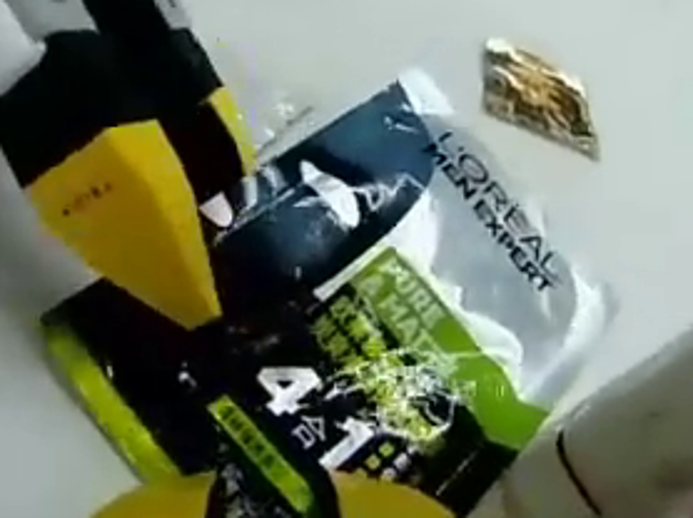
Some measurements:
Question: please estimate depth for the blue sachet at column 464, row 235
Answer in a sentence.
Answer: The estimated depth of the blue sachet at column 464, row 235 from the camera is 17.6 cm.

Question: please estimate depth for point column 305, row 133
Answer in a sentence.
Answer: The estimated depth of point column 305, row 133 from the camera is 19.3 cm.

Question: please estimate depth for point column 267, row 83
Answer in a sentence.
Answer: The estimated depth of point column 267, row 83 from the camera is 20.5 cm.

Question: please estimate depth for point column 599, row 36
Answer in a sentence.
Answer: The estimated depth of point column 599, row 36 from the camera is 31.2 cm.

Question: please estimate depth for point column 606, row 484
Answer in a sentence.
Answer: The estimated depth of point column 606, row 484 from the camera is 9.5 cm.

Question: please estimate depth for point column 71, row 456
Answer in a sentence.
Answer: The estimated depth of point column 71, row 456 from the camera is 11.5 cm.

